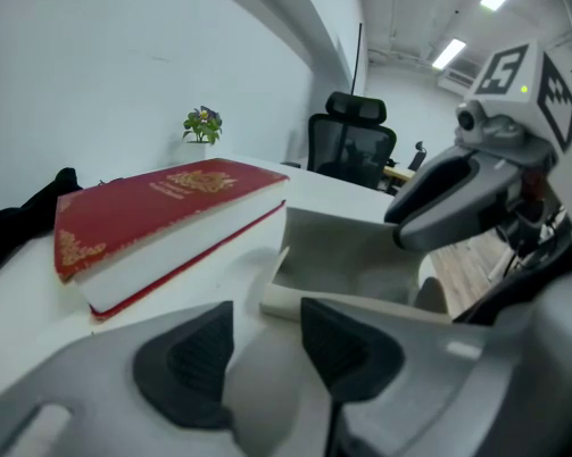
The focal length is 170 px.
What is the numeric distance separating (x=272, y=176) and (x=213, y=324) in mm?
208

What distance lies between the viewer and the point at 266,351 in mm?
95

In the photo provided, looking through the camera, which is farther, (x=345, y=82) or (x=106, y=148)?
(x=345, y=82)

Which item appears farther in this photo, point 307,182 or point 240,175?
point 307,182

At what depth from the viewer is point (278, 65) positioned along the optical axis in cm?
59.9

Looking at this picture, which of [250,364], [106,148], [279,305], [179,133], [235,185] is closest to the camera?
[250,364]

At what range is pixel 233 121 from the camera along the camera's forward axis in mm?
533

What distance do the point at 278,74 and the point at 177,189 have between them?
0.826m

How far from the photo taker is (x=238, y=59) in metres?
0.412

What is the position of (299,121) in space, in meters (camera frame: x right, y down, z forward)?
(0.106, -0.699, 1.008)

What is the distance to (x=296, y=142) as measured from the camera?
3.556ft

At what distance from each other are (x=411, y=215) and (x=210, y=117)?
43.4cm

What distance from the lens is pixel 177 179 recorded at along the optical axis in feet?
0.633

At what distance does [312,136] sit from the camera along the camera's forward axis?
0.922 meters

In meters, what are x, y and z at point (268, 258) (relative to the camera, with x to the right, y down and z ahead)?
(-0.017, 0.030, 0.169)

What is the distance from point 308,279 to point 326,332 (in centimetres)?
7.4

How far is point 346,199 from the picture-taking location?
35.3cm
